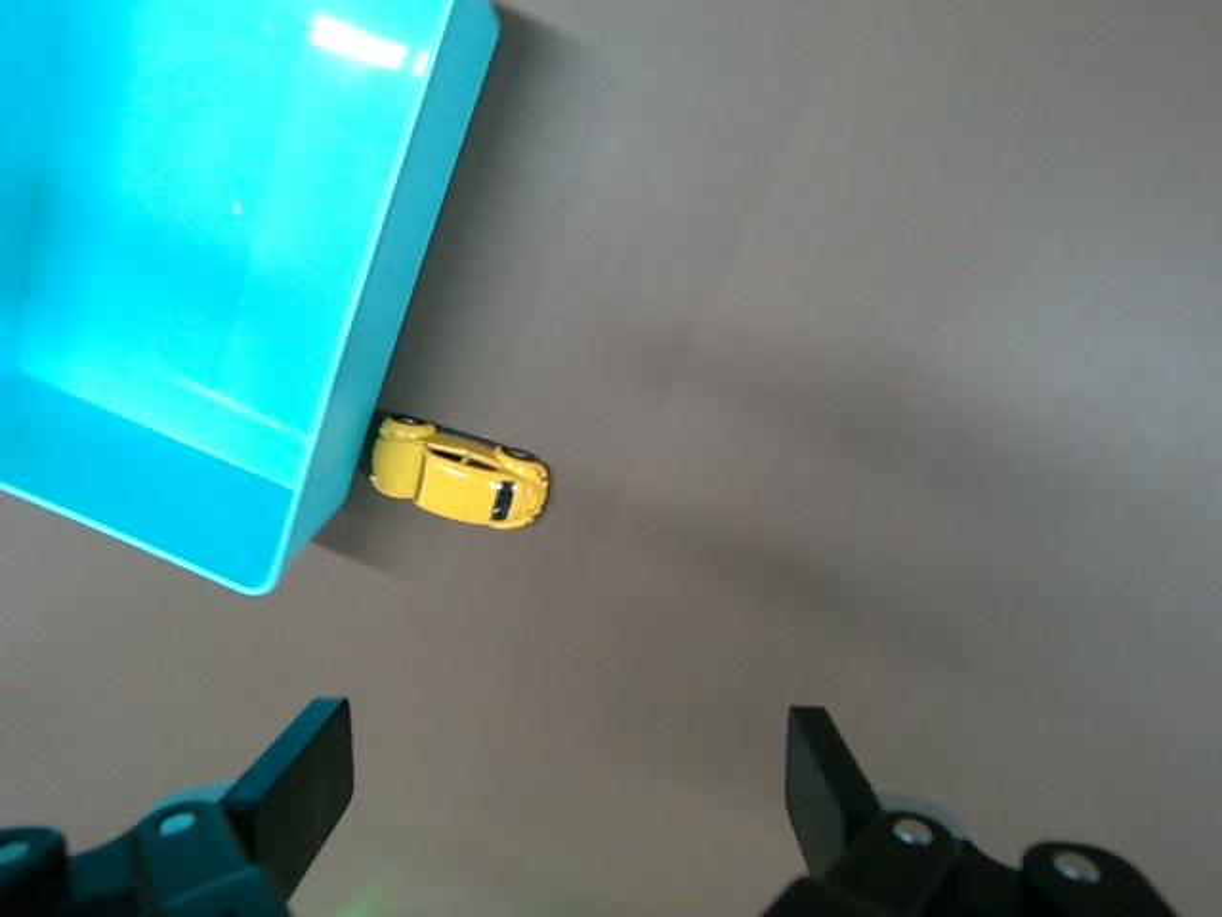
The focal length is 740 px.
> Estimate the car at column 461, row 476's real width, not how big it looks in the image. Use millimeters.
The car at column 461, row 476: about 50 mm.
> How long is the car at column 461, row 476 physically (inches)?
4.2 in end to end.
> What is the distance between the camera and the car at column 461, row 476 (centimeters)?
Around 42.0 cm.
